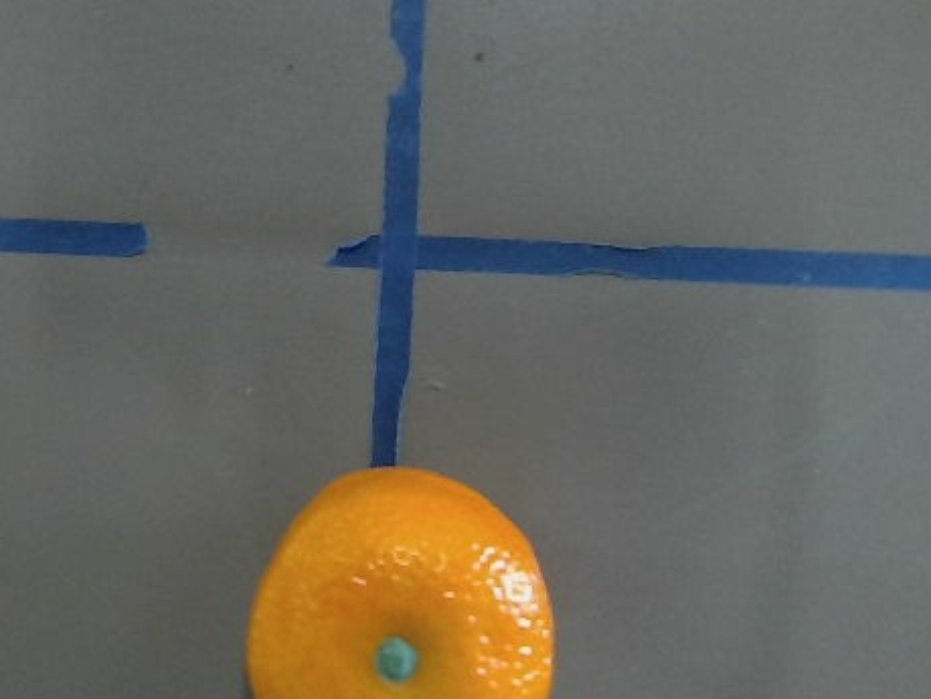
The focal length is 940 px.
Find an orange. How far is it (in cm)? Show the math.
Pixel: (403, 618)
Edge pixels: (256, 599), (547, 599)
Apparent span = 547 - 256 = 291 px
Actual span ~ 6.7 cm
Distance from the camera = focal length * actual span / apparent span = 940 * 6.7 / 291 = 21.6 cm
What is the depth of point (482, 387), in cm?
26.2
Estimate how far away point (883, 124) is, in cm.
26.5
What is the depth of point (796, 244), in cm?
26.3
